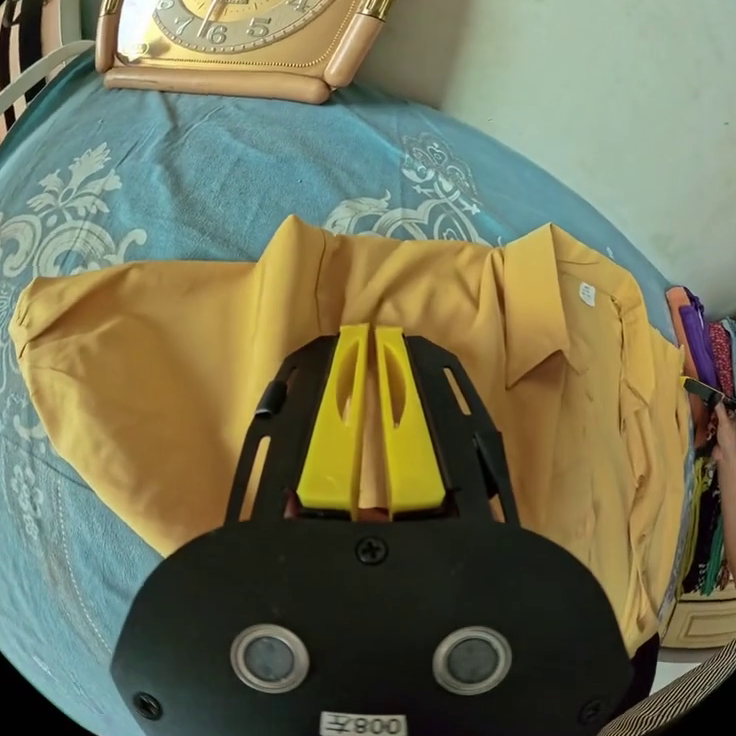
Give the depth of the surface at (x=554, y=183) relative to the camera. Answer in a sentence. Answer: The distance from the camera to the surface at (x=554, y=183) is 15 inches.
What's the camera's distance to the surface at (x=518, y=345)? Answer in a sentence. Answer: The surface at (x=518, y=345) is at a depth of 9 inches.
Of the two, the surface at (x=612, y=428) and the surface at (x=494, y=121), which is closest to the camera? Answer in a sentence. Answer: Checking the surface at (x=612, y=428) against the surface at (x=494, y=121), the one with less depth is the surface at (x=612, y=428).
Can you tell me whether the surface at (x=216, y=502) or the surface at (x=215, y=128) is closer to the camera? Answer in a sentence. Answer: Between the surface at (x=216, y=502) and the surface at (x=215, y=128), the lens is nearest to the surface at (x=216, y=502).
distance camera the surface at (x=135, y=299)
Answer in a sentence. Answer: Along the camera's viewing axis, the surface at (x=135, y=299) is 6 inches out.
